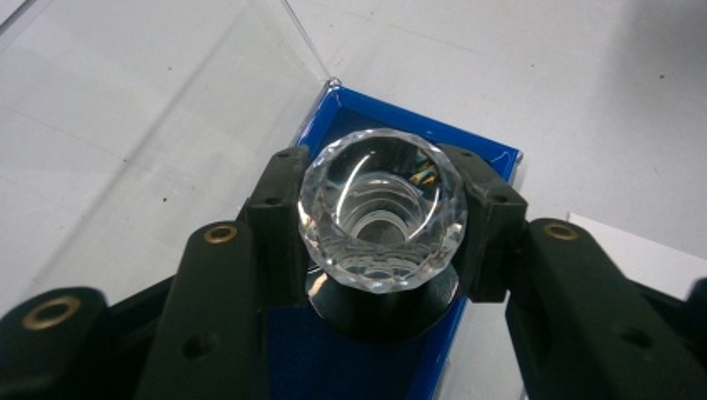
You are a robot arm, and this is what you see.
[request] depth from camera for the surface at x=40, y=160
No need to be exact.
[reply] 0.17m
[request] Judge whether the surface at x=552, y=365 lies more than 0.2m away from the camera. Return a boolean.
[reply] False
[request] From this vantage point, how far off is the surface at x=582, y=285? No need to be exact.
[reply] 0.06m
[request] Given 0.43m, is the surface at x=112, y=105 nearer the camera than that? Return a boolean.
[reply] True
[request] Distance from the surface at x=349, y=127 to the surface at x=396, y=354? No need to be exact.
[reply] 0.09m
